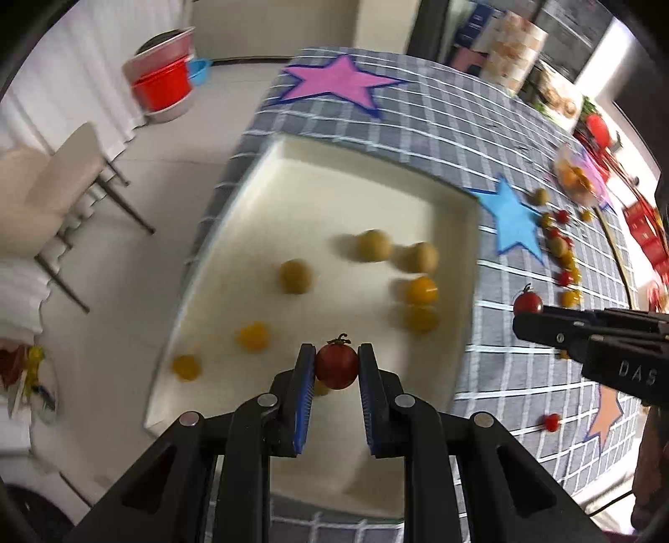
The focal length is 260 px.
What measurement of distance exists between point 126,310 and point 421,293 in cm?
98.3

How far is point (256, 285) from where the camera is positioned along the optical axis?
0.204 meters

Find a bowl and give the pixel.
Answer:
[579,178]

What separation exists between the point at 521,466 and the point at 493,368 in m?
0.187

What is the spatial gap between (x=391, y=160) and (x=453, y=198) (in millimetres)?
72

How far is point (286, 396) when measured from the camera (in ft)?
0.270

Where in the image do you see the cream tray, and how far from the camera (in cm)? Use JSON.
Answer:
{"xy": [356, 163], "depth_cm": 23.5}

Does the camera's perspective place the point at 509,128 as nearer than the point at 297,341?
No

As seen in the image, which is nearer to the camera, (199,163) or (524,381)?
(524,381)

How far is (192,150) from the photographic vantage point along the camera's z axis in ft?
3.072

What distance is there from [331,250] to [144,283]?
871 mm

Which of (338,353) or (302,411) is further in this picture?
(338,353)

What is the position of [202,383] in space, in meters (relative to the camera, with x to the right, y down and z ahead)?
(-0.107, 0.079, 0.175)

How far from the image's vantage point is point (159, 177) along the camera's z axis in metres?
0.882

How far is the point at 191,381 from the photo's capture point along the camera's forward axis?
174 mm

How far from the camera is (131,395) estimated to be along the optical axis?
62.4 centimetres

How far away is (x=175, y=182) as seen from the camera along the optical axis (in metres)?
0.878

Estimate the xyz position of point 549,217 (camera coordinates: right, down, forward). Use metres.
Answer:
(0.281, -0.089, 0.246)

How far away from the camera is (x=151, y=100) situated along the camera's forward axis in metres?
0.830

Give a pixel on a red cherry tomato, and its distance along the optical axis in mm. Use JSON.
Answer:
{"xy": [337, 370], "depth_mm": 111}
